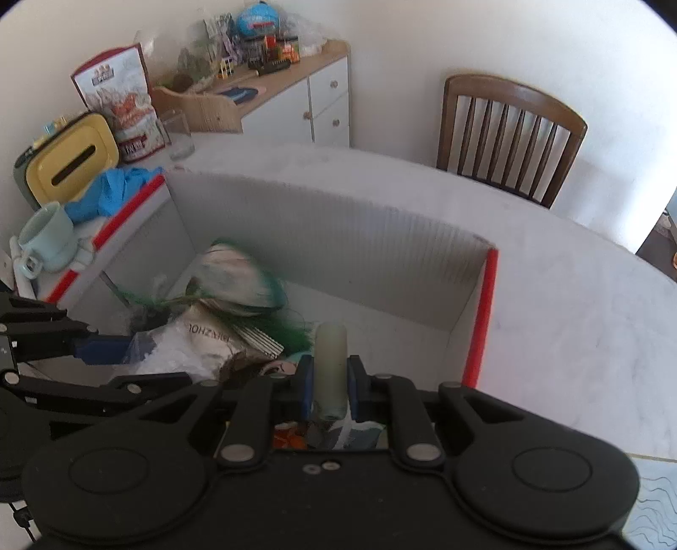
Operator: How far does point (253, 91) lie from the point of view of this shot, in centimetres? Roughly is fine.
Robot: 56 centimetres
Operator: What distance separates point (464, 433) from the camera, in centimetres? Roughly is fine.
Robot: 7 centimetres
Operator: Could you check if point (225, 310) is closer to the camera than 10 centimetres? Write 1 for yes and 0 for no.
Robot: 0
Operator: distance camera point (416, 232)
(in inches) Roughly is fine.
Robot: 7 inches
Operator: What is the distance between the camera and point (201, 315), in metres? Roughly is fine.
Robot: 0.21 metres
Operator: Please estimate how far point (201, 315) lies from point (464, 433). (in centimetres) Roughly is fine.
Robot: 20 centimetres
